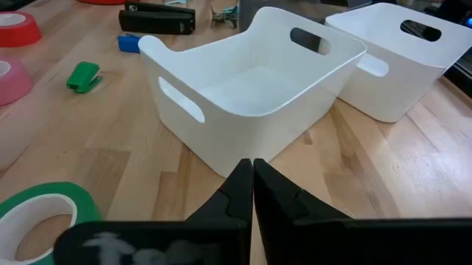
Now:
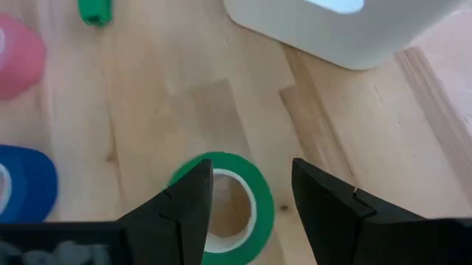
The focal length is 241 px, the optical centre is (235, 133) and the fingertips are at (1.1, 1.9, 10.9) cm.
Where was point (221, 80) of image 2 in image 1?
[127, 151]
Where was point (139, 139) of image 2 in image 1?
[35, 165]
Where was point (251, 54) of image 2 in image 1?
[159, 143]
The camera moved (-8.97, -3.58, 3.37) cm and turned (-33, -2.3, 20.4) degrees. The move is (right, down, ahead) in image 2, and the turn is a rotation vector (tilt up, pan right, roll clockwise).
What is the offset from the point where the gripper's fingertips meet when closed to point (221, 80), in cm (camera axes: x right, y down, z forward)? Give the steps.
Match in image 1: (127, 151)
Lens distortion: small
With the camera's turn undone = (127, 151) rotated by (33, 2.3, -20.4) degrees = (118, 46)
Shift in x = 118 - 221 = -103 px
Pixels from centre = 118 - 235 = -117 px
Depth = (focal length × move right - pixels from centre × move ahead) / shift = (241 × (-8.97) - (-117) × 3.37) / (-103) = (-2161.77 - (-394.29)) / (-103) = -1767.48 / (-103) = 17.2 cm
Right of the camera = (x - centre x) × depth / focal length = (221 - 235) × 17.2 / 241 = -1.0 cm
Down from the camera = (y - centre y) × depth / focal length = (80 - 133) × 17.2 / 241 = -3.8 cm
From the fingertips = (right, down, depth) - fingertips = (-1.0, -3.8, 17.2) - (1.1, 1.9, 10.9) = (-2.1, -5.7, 6.3) cm
Between the fingers? no
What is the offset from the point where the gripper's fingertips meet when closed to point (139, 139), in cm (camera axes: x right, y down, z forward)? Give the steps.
Match in image 1: (35, 165)
Lens distortion: small
With the camera's turn undone = (35, 165) rotated by (33, 2.3, -20.4) degrees = (48, 92)
Shift in x = 48 - 139 = -91 px
Pixels from centre = 48 - 235 = -187 px
Depth = (focal length × move right - pixels from centre × move ahead) / shift = (241 × (-8.97) - (-187) × 3.37) / (-91) = (-2161.77 - (-630.19)) / (-91) = -1531.58 / (-91) = 16.8 cm
Right of the camera = (x - centre x) × depth / focal length = (139 - 235) × 16.8 / 241 = -6.7 cm
Down from the camera = (y - centre y) × depth / focal length = (139 - 133) × 16.8 / 241 = 0.4 cm
From the fingertips = (right, down, depth) - fingertips = (-6.7, 0.4, 16.8) - (1.1, 1.9, 10.9) = (-7.8, -1.5, 5.9) cm
Between the fingers? no
